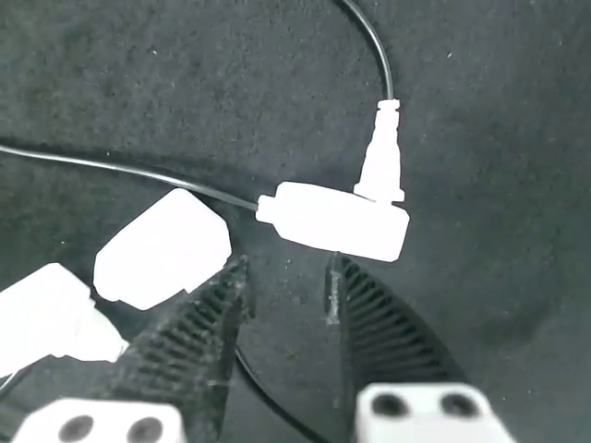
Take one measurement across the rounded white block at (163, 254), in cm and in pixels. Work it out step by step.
Actual size: about 5.8 cm
Edges: (107, 299), (216, 213)
Size in the image = sqrt((216 - 107)^2 + (299 - 213)^2) = 139 px
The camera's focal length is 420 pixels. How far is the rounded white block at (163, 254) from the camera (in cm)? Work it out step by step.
Distance = focal length * actual size / size in the image = 420 * 5.8 / 139 = 17.5 cm
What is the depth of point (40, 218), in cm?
17.3
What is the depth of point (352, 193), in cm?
18.0
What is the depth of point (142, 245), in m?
0.162
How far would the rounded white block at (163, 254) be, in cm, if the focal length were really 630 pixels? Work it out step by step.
Distance = focal length * actual size / size in the image = 630 * 5.8 / 139 = 26.3 cm
